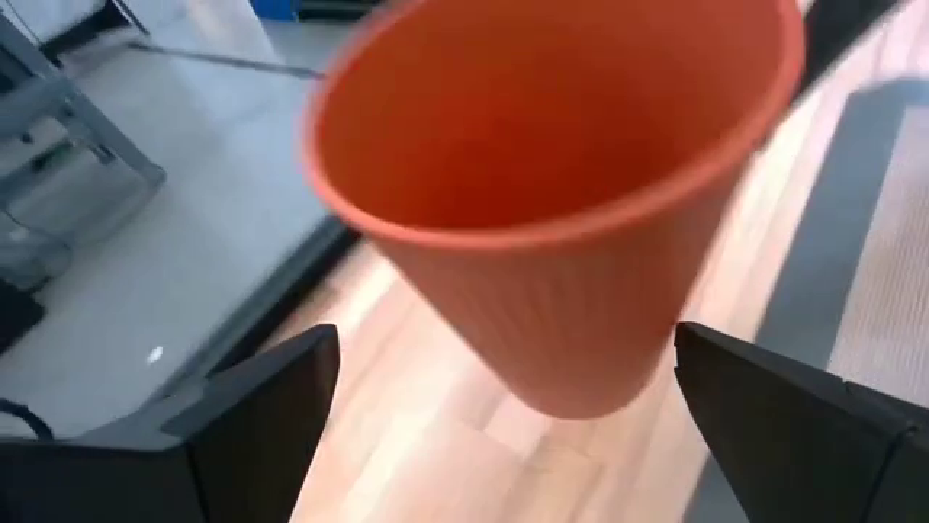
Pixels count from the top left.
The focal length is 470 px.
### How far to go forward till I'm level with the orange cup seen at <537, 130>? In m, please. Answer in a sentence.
Looking down the gripper's axis, the fingertips are behind the orange cup seen at <537, 130> by 0.039 metres.

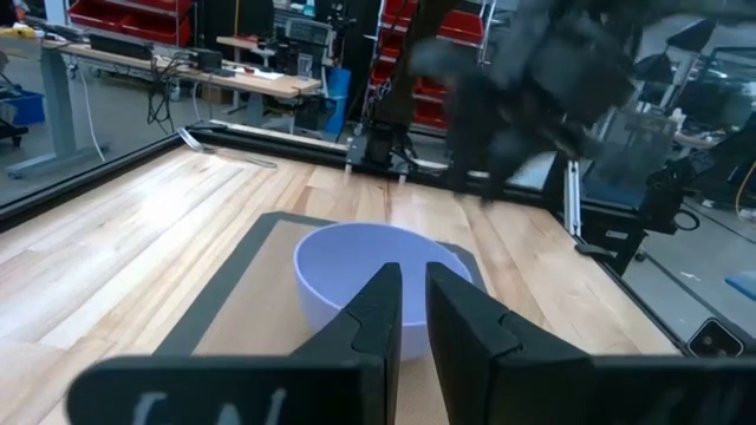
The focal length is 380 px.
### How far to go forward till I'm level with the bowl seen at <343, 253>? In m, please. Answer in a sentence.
Looking down the gripper's axis, the fingertips are behind the bowl seen at <343, 253> by 0.239 metres.

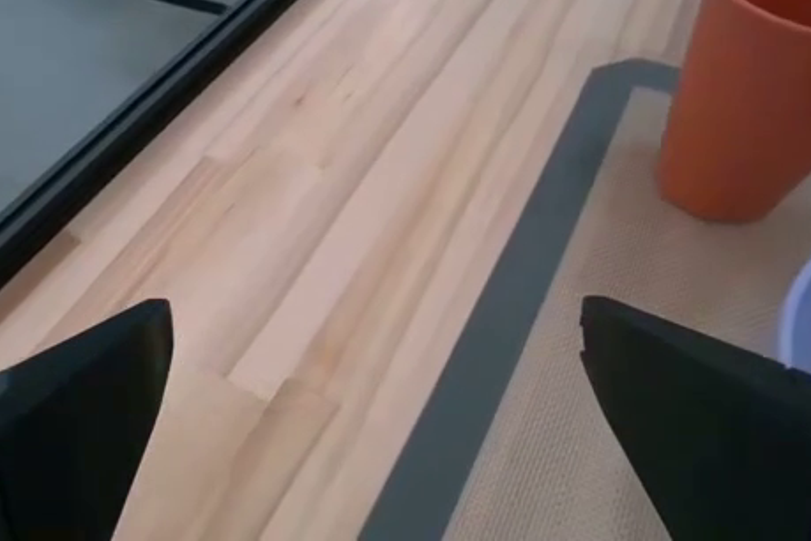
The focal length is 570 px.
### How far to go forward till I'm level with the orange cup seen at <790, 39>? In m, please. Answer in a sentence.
Looking down the gripper's axis, the fingertips are behind the orange cup seen at <790, 39> by 0.104 metres.

